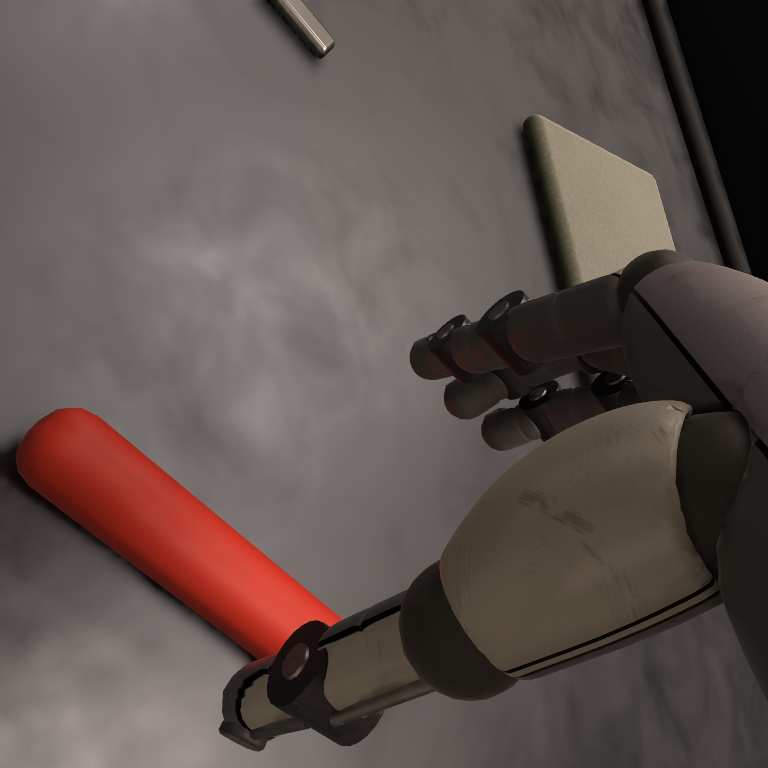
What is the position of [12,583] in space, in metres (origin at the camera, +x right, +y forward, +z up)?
(-0.097, 0.186, -0.052)

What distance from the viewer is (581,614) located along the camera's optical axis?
7.9cm

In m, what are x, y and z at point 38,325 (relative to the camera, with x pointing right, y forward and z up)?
(-0.102, 0.210, 0.017)

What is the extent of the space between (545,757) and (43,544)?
0.224 meters

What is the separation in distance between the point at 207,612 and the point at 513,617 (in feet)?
0.468

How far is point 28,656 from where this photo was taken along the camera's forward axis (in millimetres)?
183

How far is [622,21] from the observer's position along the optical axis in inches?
25.45

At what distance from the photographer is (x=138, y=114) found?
256 mm

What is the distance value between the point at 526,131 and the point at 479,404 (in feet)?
1.037

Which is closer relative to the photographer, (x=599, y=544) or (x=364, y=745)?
(x=599, y=544)

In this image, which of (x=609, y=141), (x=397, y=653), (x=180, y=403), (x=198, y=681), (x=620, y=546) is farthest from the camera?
(x=609, y=141)

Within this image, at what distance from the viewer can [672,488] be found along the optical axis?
74 mm

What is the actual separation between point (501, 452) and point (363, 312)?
0.321 feet

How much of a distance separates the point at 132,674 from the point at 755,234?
2.247ft

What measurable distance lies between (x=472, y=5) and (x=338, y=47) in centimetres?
15.6

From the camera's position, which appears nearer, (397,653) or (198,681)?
(397,653)

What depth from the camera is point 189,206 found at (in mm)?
260

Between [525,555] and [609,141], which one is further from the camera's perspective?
[609,141]

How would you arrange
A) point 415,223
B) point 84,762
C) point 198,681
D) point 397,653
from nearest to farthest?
point 397,653, point 84,762, point 198,681, point 415,223

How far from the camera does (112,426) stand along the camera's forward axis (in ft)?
0.709

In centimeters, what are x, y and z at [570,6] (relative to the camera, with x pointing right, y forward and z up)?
(15.0, 57.1, 30.4)

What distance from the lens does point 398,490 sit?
0.945 ft

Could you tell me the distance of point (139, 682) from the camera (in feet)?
0.655
